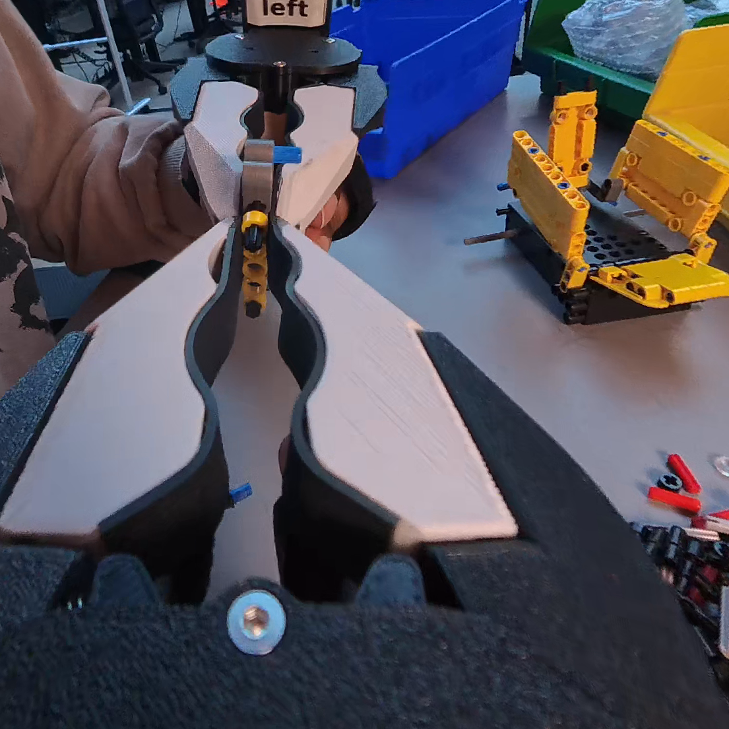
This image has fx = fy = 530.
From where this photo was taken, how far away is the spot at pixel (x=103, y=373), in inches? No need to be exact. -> I'd estimate 3in.
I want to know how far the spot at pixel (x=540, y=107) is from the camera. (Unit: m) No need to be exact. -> About 0.57m from the camera.
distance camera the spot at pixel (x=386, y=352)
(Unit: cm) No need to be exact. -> It's 9cm away.
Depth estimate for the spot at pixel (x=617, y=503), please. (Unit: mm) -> Roughly 246mm from the viewpoint.
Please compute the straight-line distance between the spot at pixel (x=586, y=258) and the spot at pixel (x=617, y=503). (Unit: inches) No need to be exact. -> 6in
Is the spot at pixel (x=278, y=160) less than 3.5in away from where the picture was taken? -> Nope.
